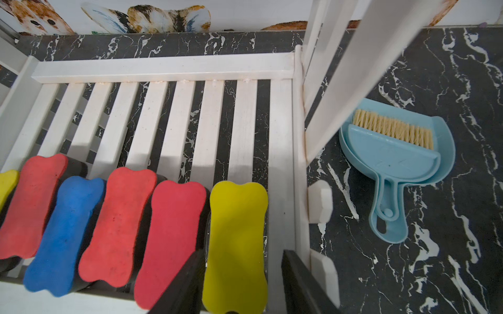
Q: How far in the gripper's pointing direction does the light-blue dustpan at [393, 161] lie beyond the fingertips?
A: ~15.3 cm
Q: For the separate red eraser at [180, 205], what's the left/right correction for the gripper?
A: 4.3 cm left
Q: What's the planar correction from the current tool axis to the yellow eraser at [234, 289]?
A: 0.6 cm left, then 1.9 cm down
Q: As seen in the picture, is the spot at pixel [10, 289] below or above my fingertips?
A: below
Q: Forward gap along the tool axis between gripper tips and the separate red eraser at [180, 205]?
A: ~3.0 cm
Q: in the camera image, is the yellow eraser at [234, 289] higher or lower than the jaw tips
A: lower
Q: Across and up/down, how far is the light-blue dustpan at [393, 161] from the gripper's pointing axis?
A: 20.4 cm right, then 2.3 cm down
